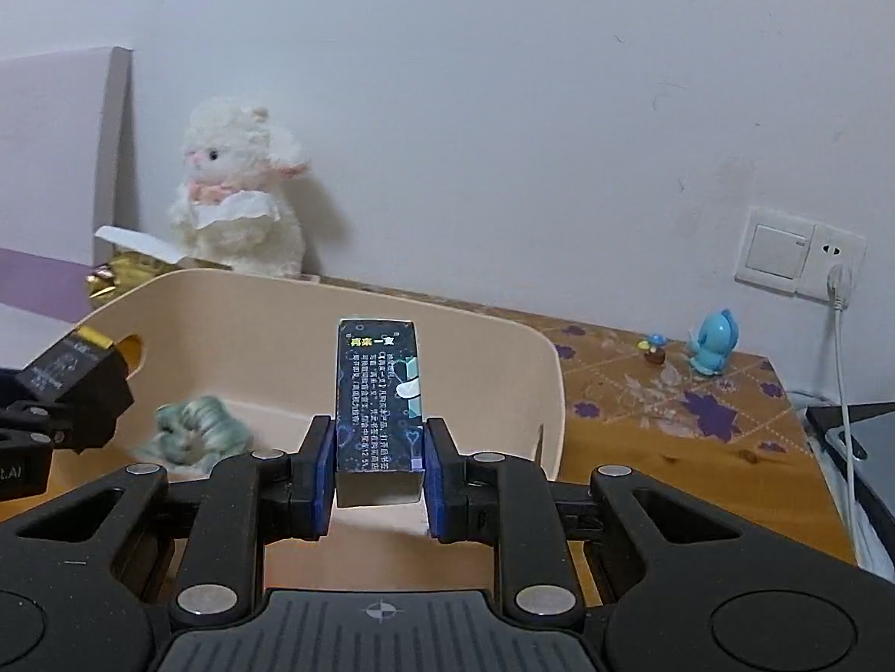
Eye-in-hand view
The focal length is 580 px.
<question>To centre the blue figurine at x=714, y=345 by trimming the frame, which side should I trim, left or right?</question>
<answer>Left</answer>
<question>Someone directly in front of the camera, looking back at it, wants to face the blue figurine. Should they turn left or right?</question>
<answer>Left</answer>
